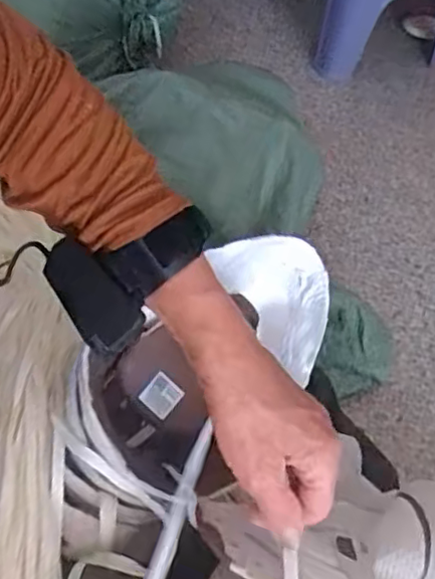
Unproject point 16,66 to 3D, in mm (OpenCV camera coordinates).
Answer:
(-115, -127, 319)

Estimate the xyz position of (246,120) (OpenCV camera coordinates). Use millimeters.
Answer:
(45, -267, 892)

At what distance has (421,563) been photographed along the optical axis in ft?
1.40

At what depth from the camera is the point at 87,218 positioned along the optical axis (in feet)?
1.17

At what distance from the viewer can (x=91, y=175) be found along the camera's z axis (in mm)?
348

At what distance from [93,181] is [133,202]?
1.07 inches

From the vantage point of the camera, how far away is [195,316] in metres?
0.35

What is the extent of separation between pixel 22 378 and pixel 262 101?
0.67 metres

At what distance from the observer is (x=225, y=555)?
0.41 meters

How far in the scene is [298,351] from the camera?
0.48 meters

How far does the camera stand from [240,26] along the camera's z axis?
52.82 inches

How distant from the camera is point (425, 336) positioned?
3.353ft

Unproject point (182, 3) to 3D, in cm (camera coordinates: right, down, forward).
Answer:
(-7.0, -56.8, 108.8)

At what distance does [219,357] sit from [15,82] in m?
0.19

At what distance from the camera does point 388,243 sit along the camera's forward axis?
3.644 feet
